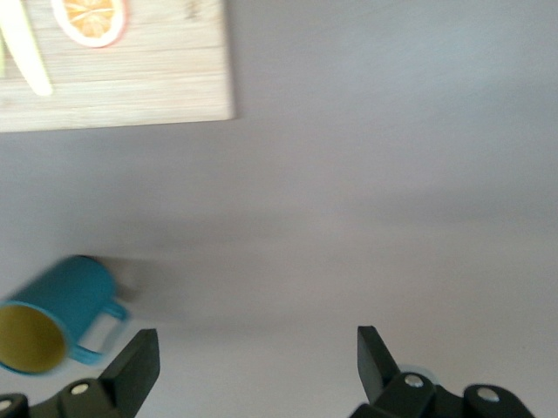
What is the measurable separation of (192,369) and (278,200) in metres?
0.250

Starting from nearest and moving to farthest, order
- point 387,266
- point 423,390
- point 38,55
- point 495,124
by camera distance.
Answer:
point 423,390 < point 38,55 < point 495,124 < point 387,266

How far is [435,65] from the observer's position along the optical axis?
31.2cm

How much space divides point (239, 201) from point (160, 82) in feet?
0.444

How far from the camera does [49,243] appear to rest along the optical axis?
36.8cm

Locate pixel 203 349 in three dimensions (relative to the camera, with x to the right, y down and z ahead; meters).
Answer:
(-0.096, 0.173, 0.417)

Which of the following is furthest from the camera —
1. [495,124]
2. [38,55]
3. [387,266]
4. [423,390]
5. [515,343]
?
[515,343]

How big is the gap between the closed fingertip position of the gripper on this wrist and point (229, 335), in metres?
0.268

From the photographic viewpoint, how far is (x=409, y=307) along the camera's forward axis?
1.296 feet

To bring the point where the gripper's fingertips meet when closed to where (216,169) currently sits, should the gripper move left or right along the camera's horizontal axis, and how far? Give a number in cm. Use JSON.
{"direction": "left", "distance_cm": 5.5}

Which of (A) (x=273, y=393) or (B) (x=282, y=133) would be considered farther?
(A) (x=273, y=393)

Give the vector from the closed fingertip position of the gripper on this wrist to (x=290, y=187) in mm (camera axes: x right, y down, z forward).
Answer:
(21, -83, 186)

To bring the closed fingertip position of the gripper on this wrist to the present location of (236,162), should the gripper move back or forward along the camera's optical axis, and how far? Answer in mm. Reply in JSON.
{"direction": "forward", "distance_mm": 178}

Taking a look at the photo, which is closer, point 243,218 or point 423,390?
point 423,390

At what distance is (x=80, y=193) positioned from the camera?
1.149ft

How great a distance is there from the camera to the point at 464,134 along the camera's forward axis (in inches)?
13.06

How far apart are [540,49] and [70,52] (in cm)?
42.6

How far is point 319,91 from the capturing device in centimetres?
32.0

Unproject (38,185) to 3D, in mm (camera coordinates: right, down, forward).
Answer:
(-252, -25, 347)

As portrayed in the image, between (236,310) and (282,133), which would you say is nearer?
(282,133)

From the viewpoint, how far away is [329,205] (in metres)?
0.356

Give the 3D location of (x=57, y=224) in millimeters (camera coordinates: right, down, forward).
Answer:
(-242, 15, 361)

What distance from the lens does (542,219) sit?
0.359 metres

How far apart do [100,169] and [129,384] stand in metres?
0.278

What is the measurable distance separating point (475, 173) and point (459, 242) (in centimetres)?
7.7

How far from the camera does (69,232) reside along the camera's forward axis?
1.193ft

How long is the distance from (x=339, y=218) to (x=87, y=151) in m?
0.266
